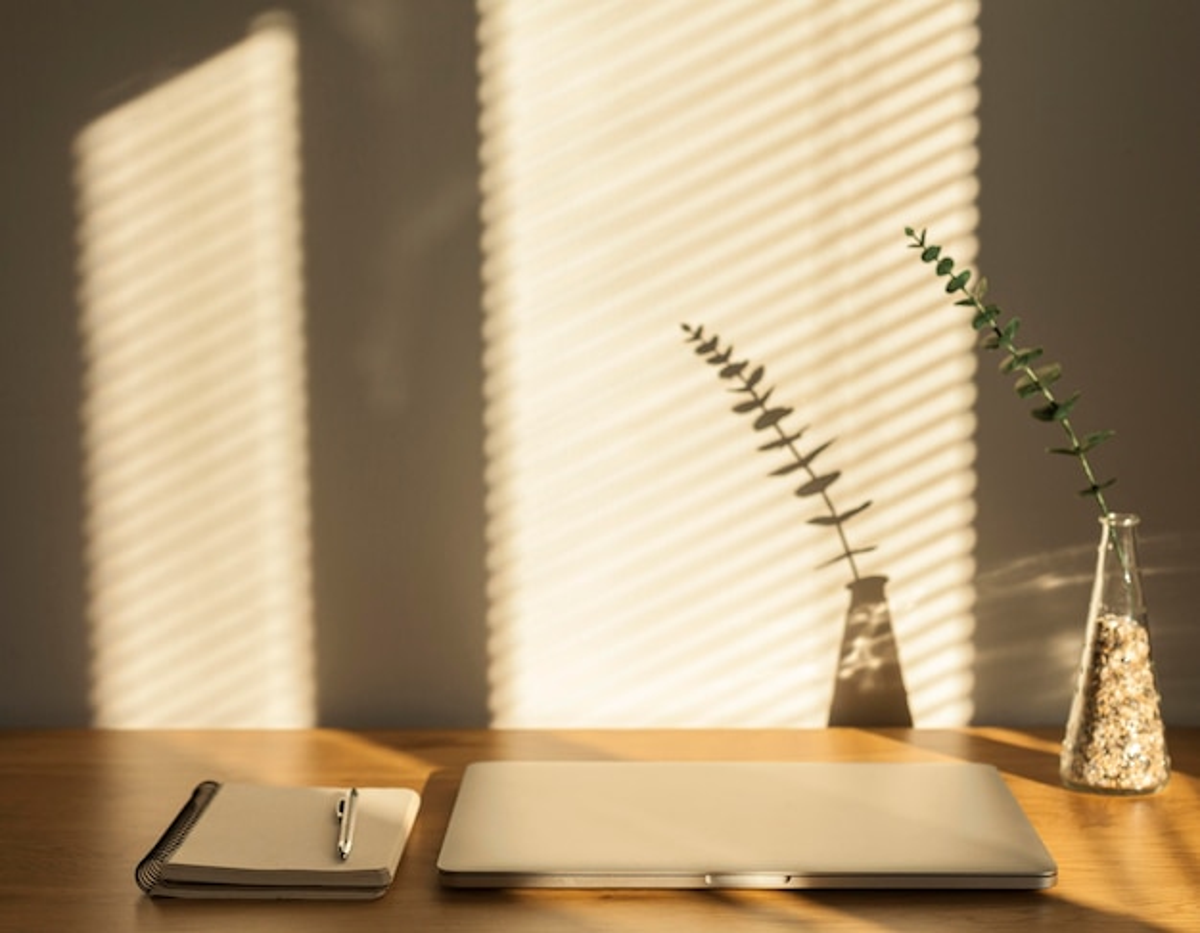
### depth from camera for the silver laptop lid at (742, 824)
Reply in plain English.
It's about 4 feet away.

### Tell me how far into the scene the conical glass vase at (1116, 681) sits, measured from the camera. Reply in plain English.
The conical glass vase at (1116, 681) sits about 4 feet away.

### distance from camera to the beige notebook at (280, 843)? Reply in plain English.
It's roughly 4 feet from the lens.

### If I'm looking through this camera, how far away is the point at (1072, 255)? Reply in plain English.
The depth is 4 feet.

